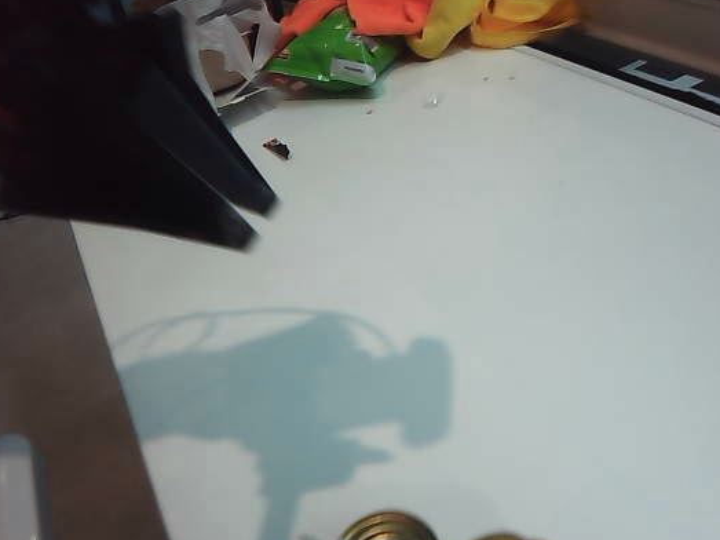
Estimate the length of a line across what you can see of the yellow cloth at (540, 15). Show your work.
Real span ~ 12.1 cm
Edge pixels: (478, 15), (578, 15)
Span in pixels = 578 - 478 = 100 px
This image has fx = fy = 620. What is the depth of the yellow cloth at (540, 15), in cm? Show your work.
Depth = focal length * real span / span in pixels = 620 * 12.1 / 100 = 75.0 cm
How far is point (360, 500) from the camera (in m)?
0.36
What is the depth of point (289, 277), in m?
0.52
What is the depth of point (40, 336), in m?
0.58
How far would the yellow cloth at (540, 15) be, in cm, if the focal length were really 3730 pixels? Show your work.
Depth = focal length * real span / span in pixels = 3730 * 12.1 / 100 = 451.3 cm
